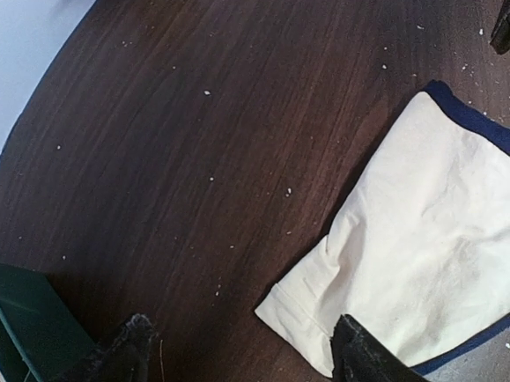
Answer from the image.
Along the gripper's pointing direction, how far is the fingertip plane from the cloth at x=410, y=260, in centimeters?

5.4

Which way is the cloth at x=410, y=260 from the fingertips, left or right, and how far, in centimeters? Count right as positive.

10.0

